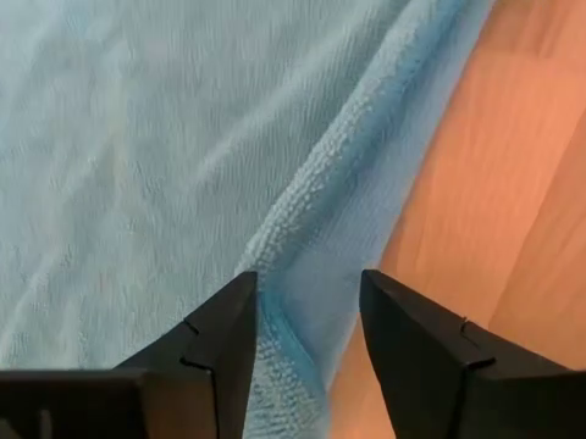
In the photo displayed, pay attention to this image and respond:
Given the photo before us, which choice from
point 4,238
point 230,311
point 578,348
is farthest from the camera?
point 4,238

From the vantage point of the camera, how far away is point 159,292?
147 millimetres

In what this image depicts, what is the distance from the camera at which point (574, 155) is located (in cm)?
11.3

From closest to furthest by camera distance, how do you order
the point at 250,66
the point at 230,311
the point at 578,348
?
the point at 230,311
the point at 578,348
the point at 250,66

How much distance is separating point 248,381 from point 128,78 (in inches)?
5.02

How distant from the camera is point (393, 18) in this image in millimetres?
125

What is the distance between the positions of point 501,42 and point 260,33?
0.251 feet

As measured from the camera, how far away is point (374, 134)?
0.125m

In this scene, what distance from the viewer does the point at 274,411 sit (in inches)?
5.05

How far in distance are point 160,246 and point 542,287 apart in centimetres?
12.5

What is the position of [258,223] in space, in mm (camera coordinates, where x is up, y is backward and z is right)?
(-2, -136, -12)

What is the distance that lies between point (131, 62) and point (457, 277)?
0.143 meters

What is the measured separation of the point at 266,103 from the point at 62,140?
94mm

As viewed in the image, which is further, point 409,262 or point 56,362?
point 56,362

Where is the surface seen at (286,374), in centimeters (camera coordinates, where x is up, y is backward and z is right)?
(-5.0, -12.7, -0.2)

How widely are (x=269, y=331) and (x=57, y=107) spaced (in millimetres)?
132

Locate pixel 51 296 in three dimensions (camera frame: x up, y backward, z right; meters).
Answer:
(-0.033, -0.161, -0.103)

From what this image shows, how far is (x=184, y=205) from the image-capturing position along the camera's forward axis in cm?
14.5

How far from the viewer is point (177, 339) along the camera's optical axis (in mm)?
66

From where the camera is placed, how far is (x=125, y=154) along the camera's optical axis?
15.4 cm

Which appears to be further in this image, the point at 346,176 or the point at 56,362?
the point at 56,362

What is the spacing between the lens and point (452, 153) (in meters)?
0.121

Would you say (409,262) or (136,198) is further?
(136,198)
